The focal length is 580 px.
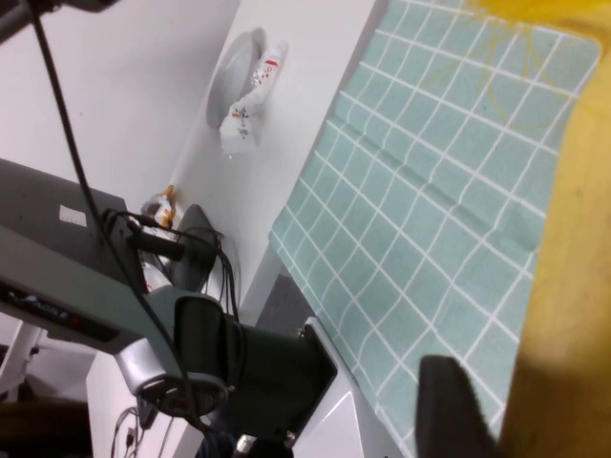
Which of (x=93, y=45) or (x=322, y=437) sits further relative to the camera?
(x=93, y=45)

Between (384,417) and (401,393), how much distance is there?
2.5 cm

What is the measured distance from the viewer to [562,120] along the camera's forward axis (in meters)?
0.404

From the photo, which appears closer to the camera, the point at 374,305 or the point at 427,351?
the point at 427,351

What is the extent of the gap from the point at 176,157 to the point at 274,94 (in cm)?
46.5

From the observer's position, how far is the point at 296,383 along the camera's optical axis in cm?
54.4

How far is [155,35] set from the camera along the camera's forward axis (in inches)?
45.18

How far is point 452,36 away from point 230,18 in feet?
2.485

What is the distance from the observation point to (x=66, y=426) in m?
1.878

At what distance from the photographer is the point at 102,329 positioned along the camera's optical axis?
1.444ft

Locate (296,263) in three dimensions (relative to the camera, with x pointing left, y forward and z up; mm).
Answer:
(8, 668, -25)

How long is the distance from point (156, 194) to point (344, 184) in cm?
76.0

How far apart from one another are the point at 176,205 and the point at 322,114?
521 millimetres

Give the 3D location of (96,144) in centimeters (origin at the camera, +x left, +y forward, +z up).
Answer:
(42.5, 120.1, 20.1)

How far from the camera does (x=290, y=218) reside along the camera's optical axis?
0.711m

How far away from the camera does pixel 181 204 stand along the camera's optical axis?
3.680ft

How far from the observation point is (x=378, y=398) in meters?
0.481

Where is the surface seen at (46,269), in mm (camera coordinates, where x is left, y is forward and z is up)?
(184, 419, -20)

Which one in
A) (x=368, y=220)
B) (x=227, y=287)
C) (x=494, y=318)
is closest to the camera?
(x=494, y=318)

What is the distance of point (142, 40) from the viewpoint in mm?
1143

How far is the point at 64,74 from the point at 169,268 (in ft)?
1.427

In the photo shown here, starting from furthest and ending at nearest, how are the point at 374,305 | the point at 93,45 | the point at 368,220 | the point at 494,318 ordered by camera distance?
the point at 93,45 > the point at 368,220 > the point at 374,305 > the point at 494,318

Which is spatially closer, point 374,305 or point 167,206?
point 374,305
